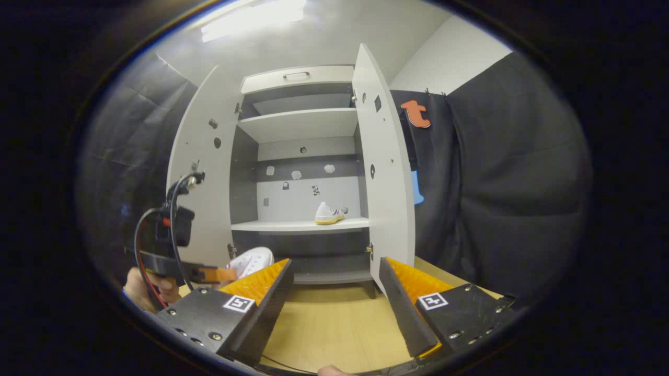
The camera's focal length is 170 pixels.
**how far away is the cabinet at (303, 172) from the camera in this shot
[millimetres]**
Its depth is about 822 millimetres.

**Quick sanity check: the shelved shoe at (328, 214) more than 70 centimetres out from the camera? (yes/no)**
no

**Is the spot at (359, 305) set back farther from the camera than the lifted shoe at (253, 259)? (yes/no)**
yes

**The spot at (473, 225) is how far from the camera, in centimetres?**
The camera is 81 centimetres from the spot at (473, 225).

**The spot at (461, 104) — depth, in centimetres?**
About 82 centimetres from the camera.

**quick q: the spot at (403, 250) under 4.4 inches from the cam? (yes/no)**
no

